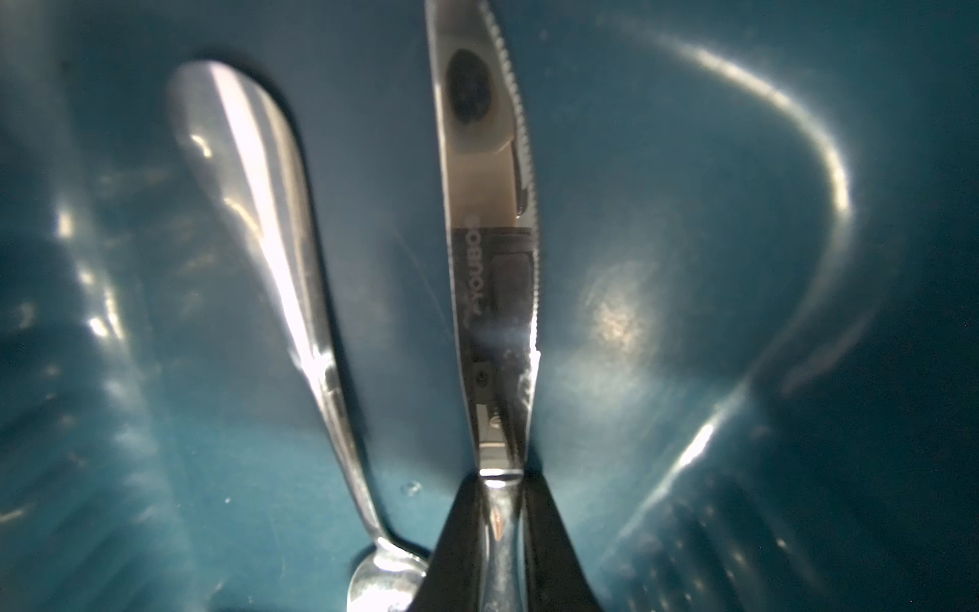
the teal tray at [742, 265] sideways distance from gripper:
right: 4.4 centimetres
